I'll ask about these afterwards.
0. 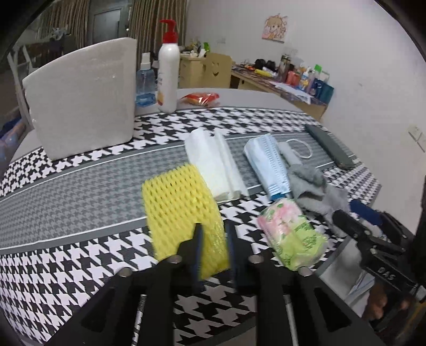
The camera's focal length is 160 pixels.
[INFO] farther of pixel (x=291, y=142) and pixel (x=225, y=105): pixel (x=225, y=105)
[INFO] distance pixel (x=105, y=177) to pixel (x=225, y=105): 31.7 centimeters
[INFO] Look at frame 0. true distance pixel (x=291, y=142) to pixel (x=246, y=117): 11.1 centimeters
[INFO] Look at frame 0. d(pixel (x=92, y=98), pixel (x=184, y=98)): 23.4 centimeters
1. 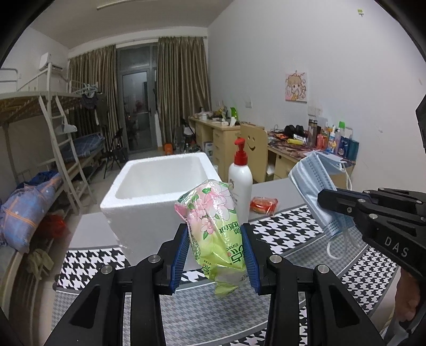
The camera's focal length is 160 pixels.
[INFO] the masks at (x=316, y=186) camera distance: 13.9 centimeters
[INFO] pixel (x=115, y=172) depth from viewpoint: 257.1 centimeters
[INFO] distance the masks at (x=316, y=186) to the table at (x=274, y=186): 41.7 centimeters
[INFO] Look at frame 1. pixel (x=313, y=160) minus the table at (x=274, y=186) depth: -40.4 centimeters
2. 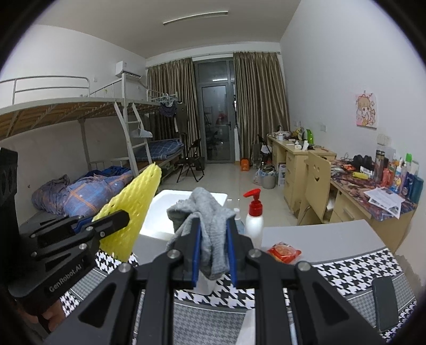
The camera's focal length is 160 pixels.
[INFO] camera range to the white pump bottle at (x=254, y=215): 30.4 centimeters
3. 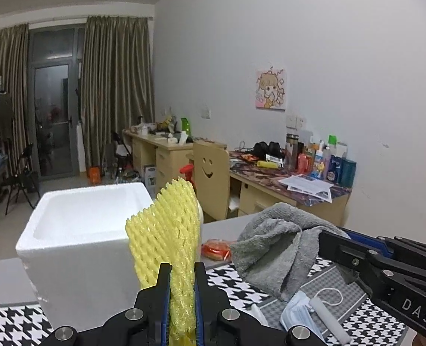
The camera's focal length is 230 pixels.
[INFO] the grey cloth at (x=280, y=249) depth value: 15.8 centimeters
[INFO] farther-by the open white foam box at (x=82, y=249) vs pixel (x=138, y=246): 6.2 centimeters
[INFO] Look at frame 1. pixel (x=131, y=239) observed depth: 20.6 centimeters
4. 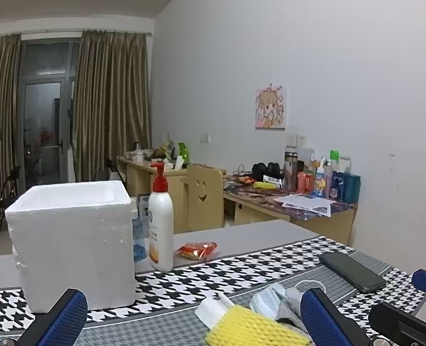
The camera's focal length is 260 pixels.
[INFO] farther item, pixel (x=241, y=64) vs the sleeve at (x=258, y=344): pixel (x=241, y=64)
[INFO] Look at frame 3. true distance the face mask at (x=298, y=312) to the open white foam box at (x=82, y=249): 29.5 centimeters
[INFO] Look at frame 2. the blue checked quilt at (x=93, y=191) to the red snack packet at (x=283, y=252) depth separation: 75.6 centimeters
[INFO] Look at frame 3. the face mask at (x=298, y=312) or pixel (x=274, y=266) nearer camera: pixel (x=274, y=266)
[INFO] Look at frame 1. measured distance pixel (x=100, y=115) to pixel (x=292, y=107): 324.5 centimeters
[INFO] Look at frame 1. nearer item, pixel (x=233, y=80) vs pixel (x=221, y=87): pixel (x=233, y=80)
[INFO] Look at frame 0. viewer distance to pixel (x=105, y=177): 17.4 centimeters
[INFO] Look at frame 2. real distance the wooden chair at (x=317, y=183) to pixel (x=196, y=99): 334.3 centimeters
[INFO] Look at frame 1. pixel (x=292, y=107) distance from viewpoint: 137.8 centimeters
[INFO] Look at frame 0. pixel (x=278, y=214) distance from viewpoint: 15.6 centimeters
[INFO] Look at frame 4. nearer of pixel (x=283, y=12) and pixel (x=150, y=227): pixel (x=150, y=227)
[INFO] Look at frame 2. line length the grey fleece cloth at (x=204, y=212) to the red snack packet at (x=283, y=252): 32.4 centimeters
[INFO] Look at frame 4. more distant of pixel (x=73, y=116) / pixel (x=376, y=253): pixel (x=73, y=116)
